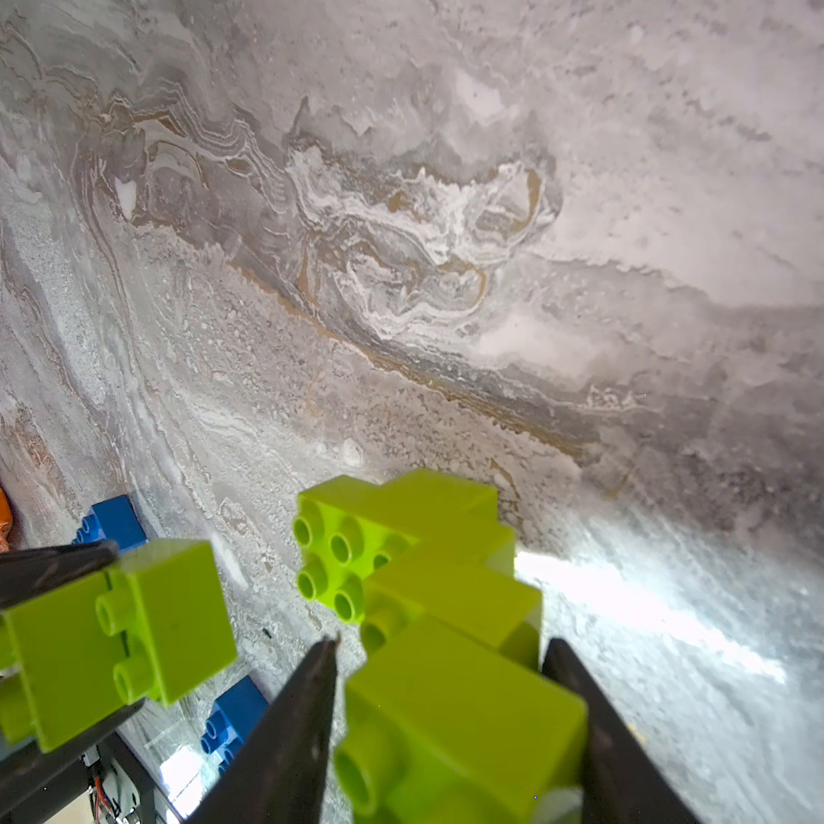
Operator: How far does the stepped lime-green assembly @ (450,592) lie from the point of view of this shot? Round it. Write numbers in words.
Robot: nine centimetres
Operator: According to the camera on the gripper, do we move up or down to point at the stepped lime-green assembly @ (450,592)?
Robot: up
